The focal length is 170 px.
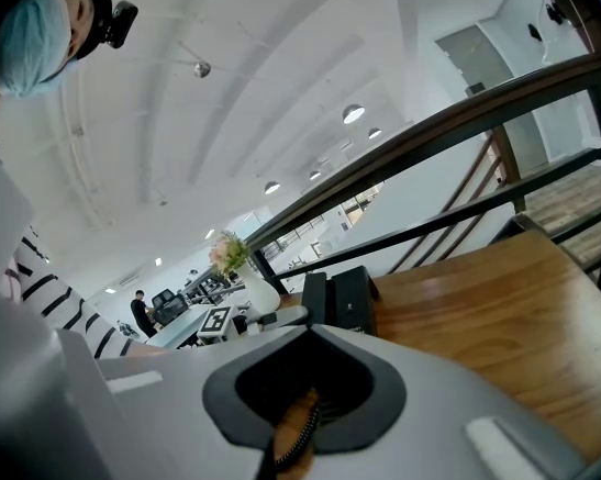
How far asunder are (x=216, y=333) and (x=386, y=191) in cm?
205.8

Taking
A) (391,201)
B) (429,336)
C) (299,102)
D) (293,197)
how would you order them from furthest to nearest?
(293,197) → (299,102) → (391,201) → (429,336)

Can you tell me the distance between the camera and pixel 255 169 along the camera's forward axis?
6069mm

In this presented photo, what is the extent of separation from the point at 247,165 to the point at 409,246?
5.850m

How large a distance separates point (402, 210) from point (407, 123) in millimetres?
4786

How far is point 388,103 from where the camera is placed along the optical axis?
369.8cm

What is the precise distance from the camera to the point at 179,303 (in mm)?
2689

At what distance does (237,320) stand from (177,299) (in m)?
3.467

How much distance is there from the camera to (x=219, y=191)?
5.563 m

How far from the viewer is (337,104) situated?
160.04 inches

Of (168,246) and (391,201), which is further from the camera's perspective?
(168,246)

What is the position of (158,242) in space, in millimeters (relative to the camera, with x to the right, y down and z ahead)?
(-4681, 28, 4613)

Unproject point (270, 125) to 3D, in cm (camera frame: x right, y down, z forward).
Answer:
(-92.0, -342.7, 445.5)

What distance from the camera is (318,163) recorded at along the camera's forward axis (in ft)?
19.675

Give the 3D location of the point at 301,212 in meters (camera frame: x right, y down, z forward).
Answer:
(0.004, -0.113, 0.679)

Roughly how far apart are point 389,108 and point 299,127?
279.6 centimetres

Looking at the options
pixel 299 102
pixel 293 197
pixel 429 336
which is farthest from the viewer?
pixel 293 197

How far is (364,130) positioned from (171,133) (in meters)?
5.435

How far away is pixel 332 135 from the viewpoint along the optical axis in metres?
4.994

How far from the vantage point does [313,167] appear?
612.7cm

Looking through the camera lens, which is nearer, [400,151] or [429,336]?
[429,336]

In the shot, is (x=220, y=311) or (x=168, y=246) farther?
(x=168, y=246)

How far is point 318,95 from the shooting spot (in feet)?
12.247
